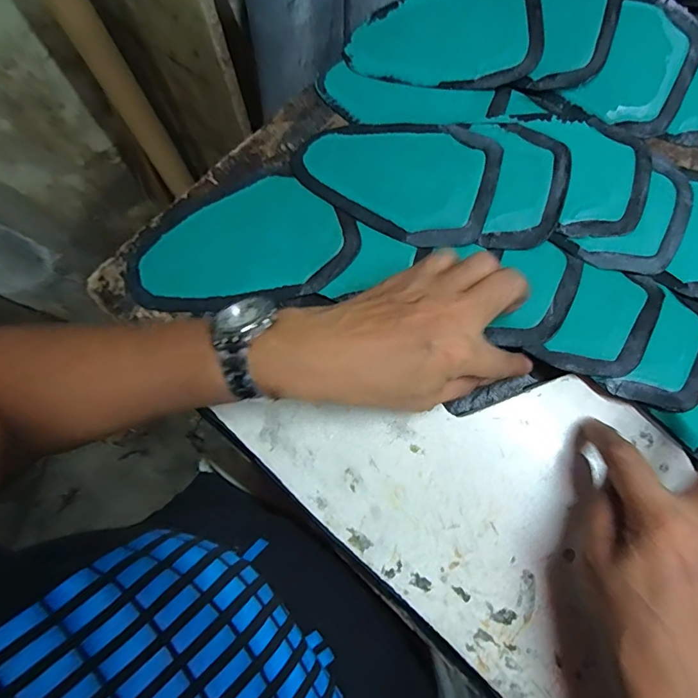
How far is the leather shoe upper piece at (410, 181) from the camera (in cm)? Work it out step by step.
Edge pixels: (293, 169), (500, 169)
Physical span ≈ 16.2 cm
Span in pixels = 500 - 293 = 207 px
Focal length ≈ 450 px
Distance from the camera = focal length * physical span / span in pixels = 450 * 16.2 / 207 = 35.2 cm
